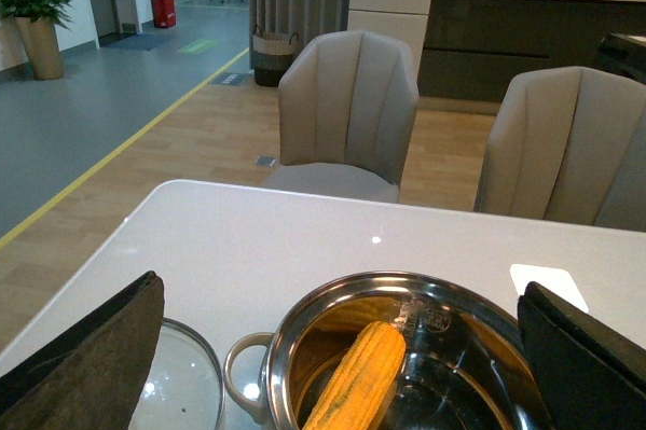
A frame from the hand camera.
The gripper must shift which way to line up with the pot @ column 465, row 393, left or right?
Right.

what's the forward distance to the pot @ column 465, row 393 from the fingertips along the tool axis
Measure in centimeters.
The pot @ column 465, row 393 is 17.9 centimeters ahead.

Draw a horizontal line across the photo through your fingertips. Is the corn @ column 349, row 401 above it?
No.

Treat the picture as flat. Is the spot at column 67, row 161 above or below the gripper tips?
The spot at column 67, row 161 appears above the gripper tips in the picture.

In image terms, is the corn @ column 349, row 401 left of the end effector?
no

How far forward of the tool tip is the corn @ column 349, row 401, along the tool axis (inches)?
About 5.9 inches, forward only.

